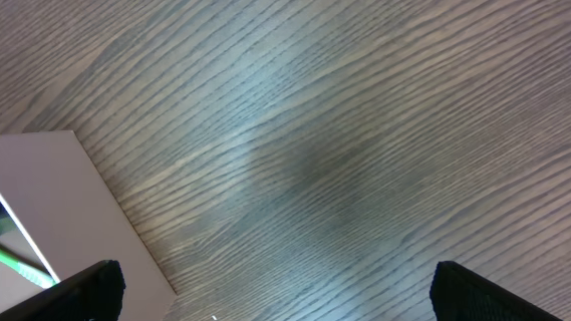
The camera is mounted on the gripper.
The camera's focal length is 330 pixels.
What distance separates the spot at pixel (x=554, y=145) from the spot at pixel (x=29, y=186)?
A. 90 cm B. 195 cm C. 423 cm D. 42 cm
D. 42 cm
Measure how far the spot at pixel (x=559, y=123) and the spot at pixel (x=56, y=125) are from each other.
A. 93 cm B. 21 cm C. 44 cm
C. 44 cm
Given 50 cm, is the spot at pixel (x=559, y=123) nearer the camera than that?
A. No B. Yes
B. Yes
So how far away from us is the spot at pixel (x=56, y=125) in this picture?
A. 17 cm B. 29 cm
B. 29 cm
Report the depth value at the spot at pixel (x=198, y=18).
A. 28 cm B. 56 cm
A. 28 cm
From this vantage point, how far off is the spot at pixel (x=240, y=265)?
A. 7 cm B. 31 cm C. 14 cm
B. 31 cm
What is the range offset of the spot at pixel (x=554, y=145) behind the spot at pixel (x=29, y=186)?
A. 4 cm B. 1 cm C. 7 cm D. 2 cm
C. 7 cm
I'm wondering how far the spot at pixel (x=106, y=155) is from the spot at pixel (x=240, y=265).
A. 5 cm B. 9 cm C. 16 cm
C. 16 cm
